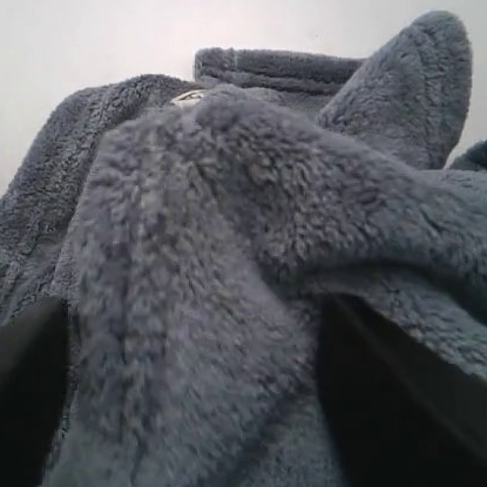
Q1. How much should the end effector move right or left, up or down, and forward or back to get to the towel near <194, 231>? Use m.
A1. left by 0.001 m; up by 0.025 m; forward by 0.008 m

